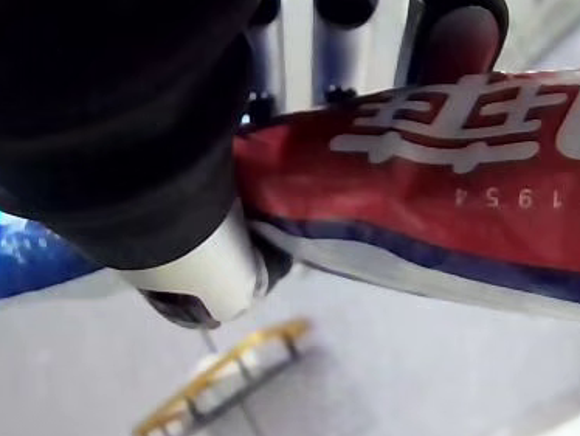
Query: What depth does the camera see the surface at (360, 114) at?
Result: In this image, the depth of the surface at (360, 114) is roughly 9.7cm.
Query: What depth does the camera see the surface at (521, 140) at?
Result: In this image, the depth of the surface at (521, 140) is roughly 7.4cm.
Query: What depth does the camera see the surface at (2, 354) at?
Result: In this image, the depth of the surface at (2, 354) is roughly 101.9cm.
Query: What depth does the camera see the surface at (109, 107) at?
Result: In this image, the depth of the surface at (109, 107) is roughly 5.6cm.
